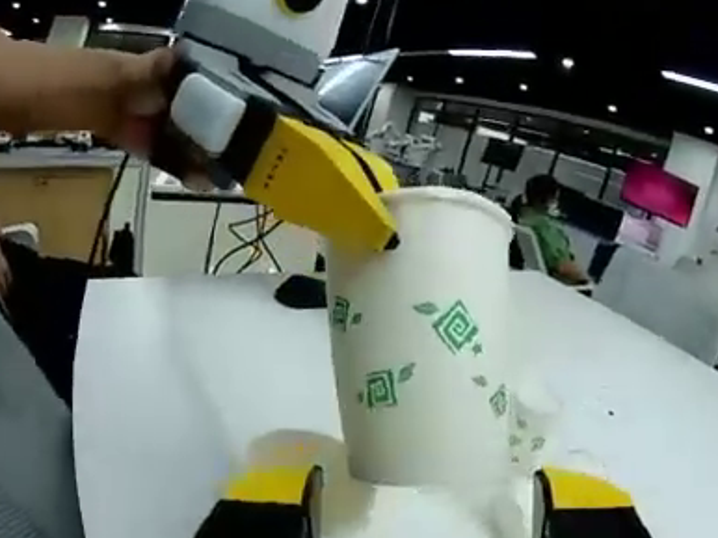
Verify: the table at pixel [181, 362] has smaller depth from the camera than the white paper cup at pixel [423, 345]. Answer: Nope
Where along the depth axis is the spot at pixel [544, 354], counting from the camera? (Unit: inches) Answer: 23.6
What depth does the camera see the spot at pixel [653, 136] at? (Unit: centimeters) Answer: 393.9
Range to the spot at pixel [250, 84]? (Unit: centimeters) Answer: 13.6
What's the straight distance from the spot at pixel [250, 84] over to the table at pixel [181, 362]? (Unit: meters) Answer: 0.333
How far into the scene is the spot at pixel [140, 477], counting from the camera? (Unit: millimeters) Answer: 233
